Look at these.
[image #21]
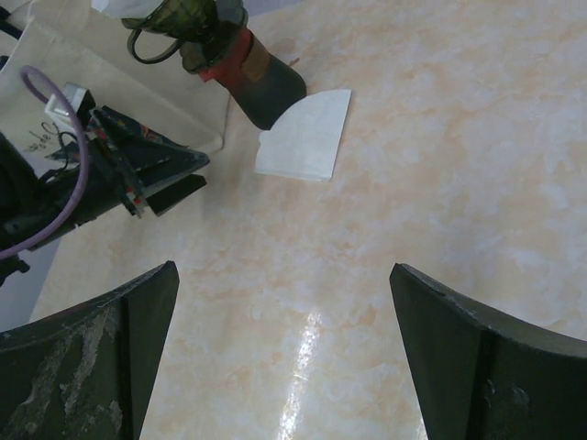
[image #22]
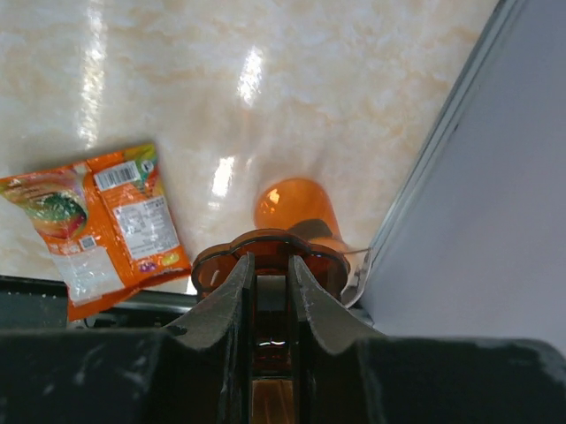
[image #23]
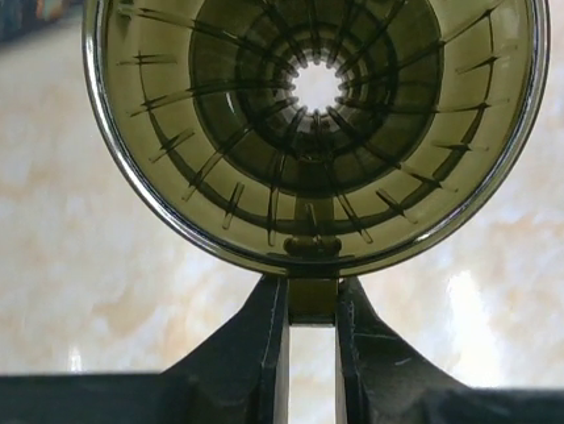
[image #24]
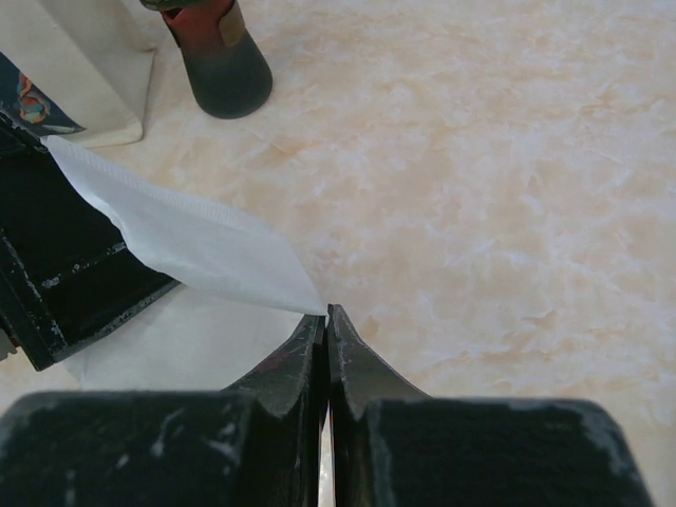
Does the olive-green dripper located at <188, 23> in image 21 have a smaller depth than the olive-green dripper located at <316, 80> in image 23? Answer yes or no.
no
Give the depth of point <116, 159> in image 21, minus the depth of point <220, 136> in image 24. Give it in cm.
-9.0 centimetres
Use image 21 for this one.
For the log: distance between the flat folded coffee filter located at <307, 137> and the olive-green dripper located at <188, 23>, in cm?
17.6 centimetres
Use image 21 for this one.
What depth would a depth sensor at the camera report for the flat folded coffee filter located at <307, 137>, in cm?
44.1 centimetres
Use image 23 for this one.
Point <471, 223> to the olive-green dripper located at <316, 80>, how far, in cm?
21.8 centimetres
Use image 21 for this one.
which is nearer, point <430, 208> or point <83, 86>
point <430, 208>
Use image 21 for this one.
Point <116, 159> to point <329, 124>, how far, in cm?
24.0 centimetres
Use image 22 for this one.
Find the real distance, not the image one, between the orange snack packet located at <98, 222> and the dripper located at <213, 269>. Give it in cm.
18.6 centimetres
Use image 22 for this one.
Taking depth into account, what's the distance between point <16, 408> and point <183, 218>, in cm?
35.6 centimetres
